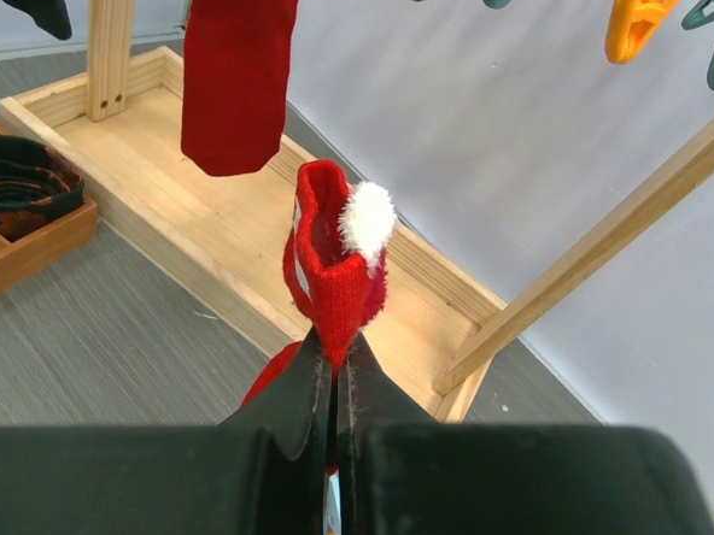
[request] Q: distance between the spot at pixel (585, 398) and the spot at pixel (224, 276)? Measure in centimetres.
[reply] 48.5 cm
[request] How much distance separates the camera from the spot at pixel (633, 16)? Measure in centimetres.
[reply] 22.7 cm
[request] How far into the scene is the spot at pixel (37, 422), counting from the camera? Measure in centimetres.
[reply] 40.9 cm
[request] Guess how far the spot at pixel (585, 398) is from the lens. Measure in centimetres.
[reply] 67.7 cm
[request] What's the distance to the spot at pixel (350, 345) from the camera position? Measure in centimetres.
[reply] 12.1 cm
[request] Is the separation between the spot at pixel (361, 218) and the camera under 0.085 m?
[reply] no
